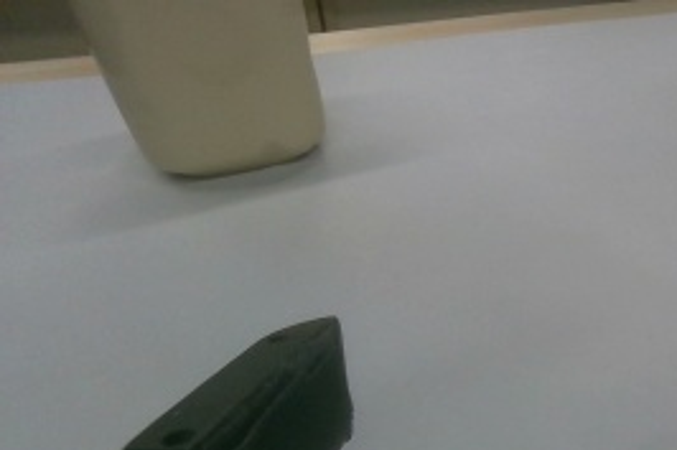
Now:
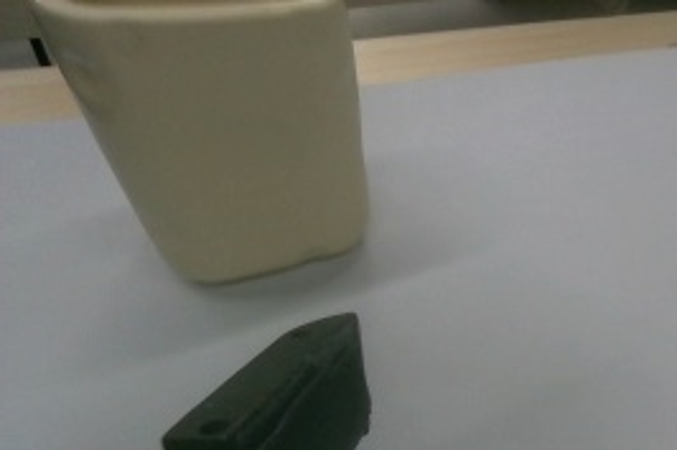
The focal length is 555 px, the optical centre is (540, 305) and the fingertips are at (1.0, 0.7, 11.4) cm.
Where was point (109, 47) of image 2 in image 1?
out of view
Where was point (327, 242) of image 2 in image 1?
[284, 140]
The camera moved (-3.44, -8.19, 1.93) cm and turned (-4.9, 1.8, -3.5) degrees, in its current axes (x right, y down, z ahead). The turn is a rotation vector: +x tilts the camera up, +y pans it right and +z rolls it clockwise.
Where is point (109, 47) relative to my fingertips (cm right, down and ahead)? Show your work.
Match in image 1: out of view, so can't triangulate
Depth ~ 15.1 cm
Right of the camera ~ -11.9 cm
Down from the camera ~ -7.1 cm
Offset = (right, down, depth) - fingertips = (-11.9, -7.1, 15.1) - (1.0, 0.7, 11.4) = (-12.9, -7.8, 3.7) cm
Between the fingers? no
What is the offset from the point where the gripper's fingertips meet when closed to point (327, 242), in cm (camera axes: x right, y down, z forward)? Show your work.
Match in image 1: (284, 140)
Lens distortion: small
With the camera's turn undone = (284, 140) rotated by (4.9, -1.8, 3.5) degrees = (267, 67)
Parallax in y = 67 - 242 = -175 px
Pixels from centre = 67 - 305 = -238 px
Depth = (focal length * move down - pixels from centre * move ahead) / parallax = (555 * (-8.19) - (-238) * 1.93) / (-175) = (-4545.45 - (-459.34)) / (-175) = -4086.11 / (-175) = 23.3 cm
Right of the camera = (x - centre x) * depth / focal length = (327 - 540) * 23.3 / 555 = -8.9 cm
Down from the camera = (y - centre y) * depth / focal length = (242 - 305) * 23.3 / 555 = -2.6 cm
Offset = (right, down, depth) - fingertips = (-8.9, -2.6, 23.3) - (1.0, 0.7, 11.4) = (-9.9, -3.3, 11.9) cm
Between the fingers? no
